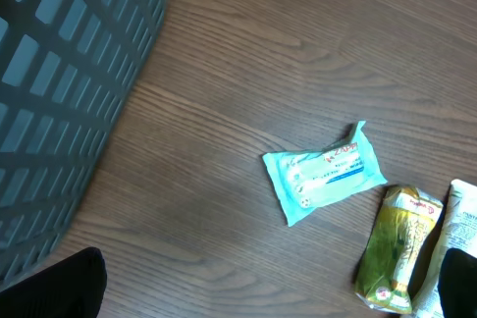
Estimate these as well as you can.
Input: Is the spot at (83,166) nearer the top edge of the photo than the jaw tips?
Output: Yes.
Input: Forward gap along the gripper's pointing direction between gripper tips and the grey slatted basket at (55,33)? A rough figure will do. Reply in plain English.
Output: Looks like 5 in.
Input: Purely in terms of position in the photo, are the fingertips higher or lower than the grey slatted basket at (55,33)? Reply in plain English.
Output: In the photo, the fingertips appear lower than the grey slatted basket at (55,33).
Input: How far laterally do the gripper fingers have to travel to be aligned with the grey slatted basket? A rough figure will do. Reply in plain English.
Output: Something like 5 in left.
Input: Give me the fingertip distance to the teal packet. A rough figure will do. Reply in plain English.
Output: 10 in in a straight line.
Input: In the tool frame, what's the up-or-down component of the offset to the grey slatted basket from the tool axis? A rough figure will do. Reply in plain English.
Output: Roughly 2 in up.
